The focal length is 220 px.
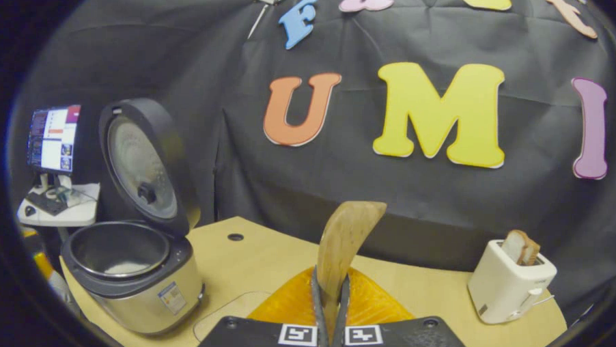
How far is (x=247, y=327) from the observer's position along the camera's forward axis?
6.5cm

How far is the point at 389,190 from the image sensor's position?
58.5 cm

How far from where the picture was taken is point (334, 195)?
695 millimetres

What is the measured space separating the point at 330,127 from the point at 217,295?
25.08 inches

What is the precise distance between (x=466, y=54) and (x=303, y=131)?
62.0 cm

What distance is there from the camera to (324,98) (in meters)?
0.749

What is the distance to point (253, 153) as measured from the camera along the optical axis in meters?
0.947

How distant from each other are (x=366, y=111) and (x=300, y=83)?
33.0 centimetres

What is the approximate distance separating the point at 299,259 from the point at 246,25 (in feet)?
4.562

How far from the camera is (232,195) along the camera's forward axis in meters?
1.067

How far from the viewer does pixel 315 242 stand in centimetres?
75.0

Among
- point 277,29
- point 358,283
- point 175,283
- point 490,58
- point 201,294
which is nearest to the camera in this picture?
point 358,283

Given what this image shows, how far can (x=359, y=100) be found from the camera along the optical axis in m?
0.661

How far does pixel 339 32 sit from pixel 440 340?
986 mm

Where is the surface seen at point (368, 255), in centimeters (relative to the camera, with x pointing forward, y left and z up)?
(62.7, -18.5, -28.5)

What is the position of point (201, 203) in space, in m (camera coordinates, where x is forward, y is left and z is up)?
(1.066, 0.555, -0.165)

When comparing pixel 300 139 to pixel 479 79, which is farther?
pixel 300 139

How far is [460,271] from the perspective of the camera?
0.468 metres

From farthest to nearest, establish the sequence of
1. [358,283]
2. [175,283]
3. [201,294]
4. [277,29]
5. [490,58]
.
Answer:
1. [277,29]
2. [490,58]
3. [201,294]
4. [175,283]
5. [358,283]

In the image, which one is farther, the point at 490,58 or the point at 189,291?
the point at 490,58

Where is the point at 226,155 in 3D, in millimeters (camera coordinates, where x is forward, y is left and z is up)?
(1079, 411, 108)

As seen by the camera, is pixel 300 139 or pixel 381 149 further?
pixel 300 139

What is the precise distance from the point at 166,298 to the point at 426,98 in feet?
2.393
